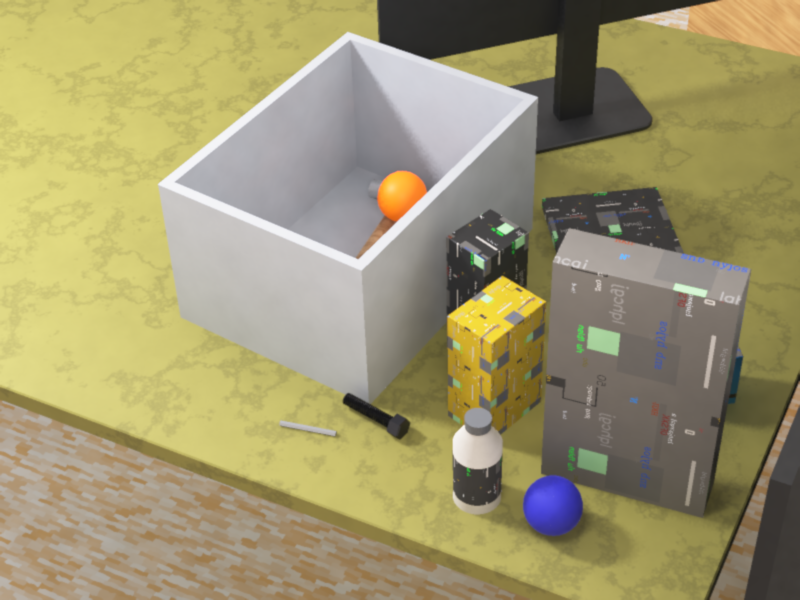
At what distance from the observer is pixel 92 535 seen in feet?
8.930

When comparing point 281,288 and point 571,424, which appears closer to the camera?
point 571,424

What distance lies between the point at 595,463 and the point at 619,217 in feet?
1.582

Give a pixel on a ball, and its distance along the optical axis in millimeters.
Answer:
(552, 505), 1633 millimeters

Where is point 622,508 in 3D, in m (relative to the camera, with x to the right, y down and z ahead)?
(0.253, 0.237, 1.703)

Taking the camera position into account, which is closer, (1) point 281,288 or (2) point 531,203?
(1) point 281,288

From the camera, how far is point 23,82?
2.379m

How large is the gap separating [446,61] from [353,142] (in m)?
0.319

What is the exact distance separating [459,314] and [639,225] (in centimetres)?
45.0

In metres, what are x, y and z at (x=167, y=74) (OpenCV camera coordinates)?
(-0.371, -0.360, 2.385)

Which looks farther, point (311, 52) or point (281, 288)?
point (311, 52)

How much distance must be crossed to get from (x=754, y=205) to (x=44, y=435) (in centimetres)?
149.1

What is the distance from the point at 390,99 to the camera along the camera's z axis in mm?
2065

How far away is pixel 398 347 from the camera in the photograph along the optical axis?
184.4cm

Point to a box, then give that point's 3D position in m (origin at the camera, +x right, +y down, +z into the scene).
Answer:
[640, 369], at (0.253, 0.073, 1.576)

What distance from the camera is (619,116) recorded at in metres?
2.251

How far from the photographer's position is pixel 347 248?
6.727 ft

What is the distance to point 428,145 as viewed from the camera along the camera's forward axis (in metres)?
2.076

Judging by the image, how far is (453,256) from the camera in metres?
1.786
